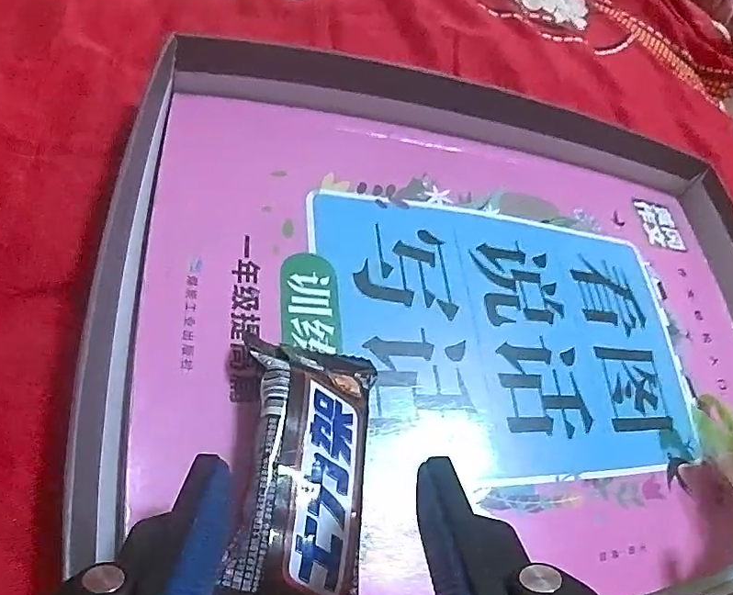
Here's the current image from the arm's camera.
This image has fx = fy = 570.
Q1. Check whether the camera can see a blue title panel. Answer yes or no.
A1. Yes

Q2. I'd like to know which is nearer the camera: the shallow grey cardboard tray at (102,358) or the spot at (177,373).
A2. The shallow grey cardboard tray at (102,358)

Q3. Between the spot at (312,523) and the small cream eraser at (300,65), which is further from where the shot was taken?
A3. Not found

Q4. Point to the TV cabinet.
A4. No TV cabinet in this image

Q5. please estimate depth for the spot at (154,579)
(Unit: centimetres)
A5. 7.2 centimeters

